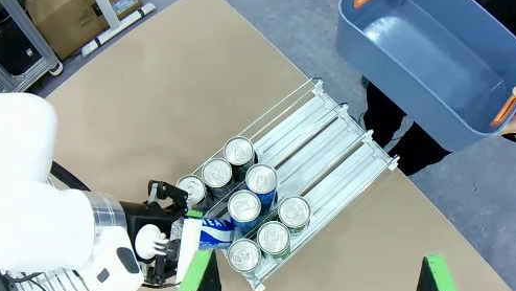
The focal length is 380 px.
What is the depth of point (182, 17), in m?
0.863
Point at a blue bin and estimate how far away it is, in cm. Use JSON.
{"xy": [421, 40], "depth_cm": 60.3}
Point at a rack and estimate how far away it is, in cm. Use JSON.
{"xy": [326, 160], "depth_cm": 75.8}
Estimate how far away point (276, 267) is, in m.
0.676
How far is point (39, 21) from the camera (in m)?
1.443
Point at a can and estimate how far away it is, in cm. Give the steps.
Pixel: (244, 256)
Edges: (232, 244), (256, 267)
Size in the image = √((256 − 232)² + (267 − 244)²) = 33 px
Actual size ≈ 5.1 cm
Depth = focal length × actual size / size in the image = 380 × 5.1 / 33 = 58.7 cm
